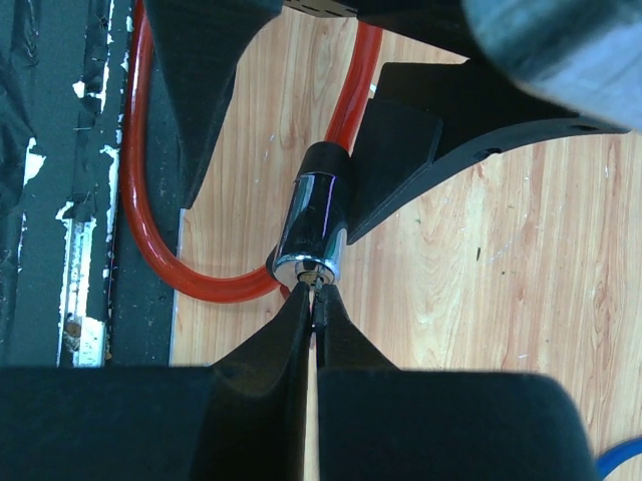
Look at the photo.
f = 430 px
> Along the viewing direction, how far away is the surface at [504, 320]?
approximately 33.4 centimetres
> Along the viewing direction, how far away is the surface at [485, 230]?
approximately 32.1 centimetres
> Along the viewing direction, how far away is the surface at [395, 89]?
approximately 15.9 centimetres
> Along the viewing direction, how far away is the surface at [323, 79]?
approximately 26.5 centimetres
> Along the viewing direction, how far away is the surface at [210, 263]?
approximately 24.5 centimetres
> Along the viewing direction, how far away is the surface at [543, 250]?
approximately 34.6 centimetres
